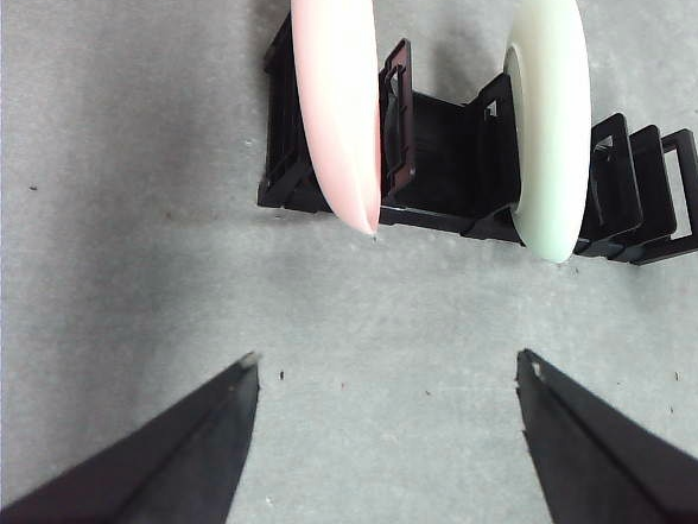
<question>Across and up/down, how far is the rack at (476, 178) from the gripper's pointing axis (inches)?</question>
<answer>right: 2.8, down: 1.5</answer>
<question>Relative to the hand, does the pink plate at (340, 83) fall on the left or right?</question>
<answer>left</answer>
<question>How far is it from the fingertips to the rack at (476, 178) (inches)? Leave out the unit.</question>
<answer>13.5</answer>
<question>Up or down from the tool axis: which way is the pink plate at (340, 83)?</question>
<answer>up</answer>
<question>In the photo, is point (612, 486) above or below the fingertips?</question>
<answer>below</answer>
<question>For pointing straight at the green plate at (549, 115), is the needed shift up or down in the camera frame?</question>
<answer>up</answer>
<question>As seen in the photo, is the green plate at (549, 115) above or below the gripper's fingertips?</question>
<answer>above</answer>
